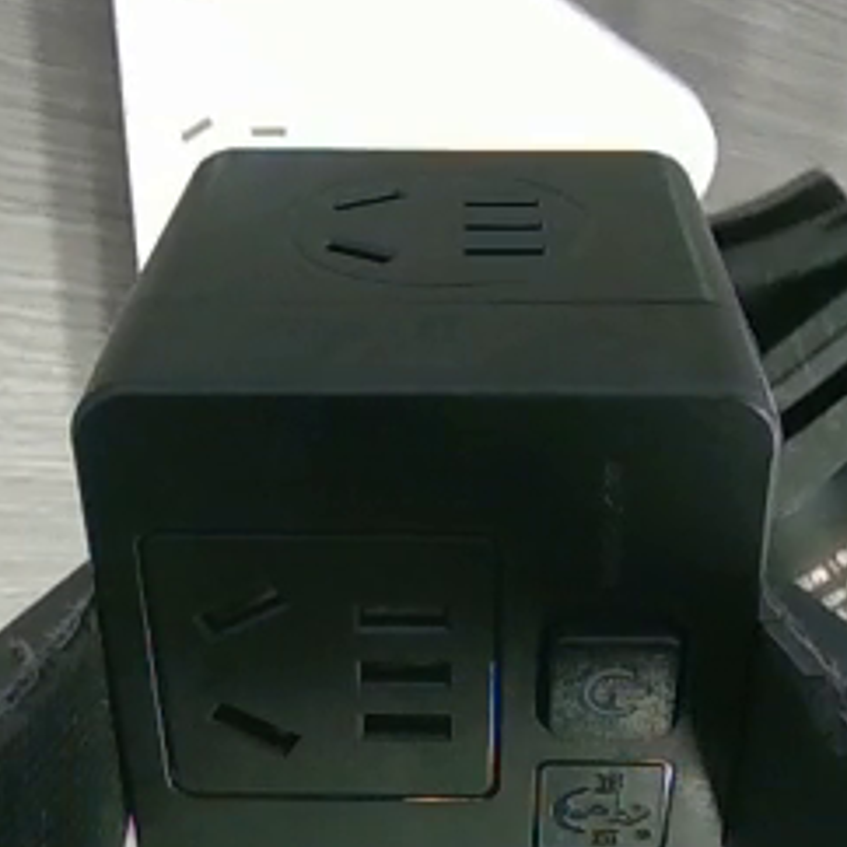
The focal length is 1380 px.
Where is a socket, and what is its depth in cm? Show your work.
Location: (320, 659)
Opposite edges: (155, 666), (491, 666)
Apparent size = 491 - 155 = 336 px
Actual size ~ 2.9 cm
Distance = focal length * actual size / apparent size = 1380 * 2.9 / 336 = 11.9 cm
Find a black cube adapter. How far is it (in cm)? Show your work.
Location: (428, 414)
Opposite edges: (89, 521), (764, 521)
Apparent size = 764 - 89 = 675 px
Actual size ~ 5.6 cm
Distance = focal length * actual size / apparent size = 1380 * 5.6 / 675 = 11.4 cm
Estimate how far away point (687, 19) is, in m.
0.373
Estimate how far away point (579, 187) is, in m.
0.143
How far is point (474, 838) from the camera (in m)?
0.130
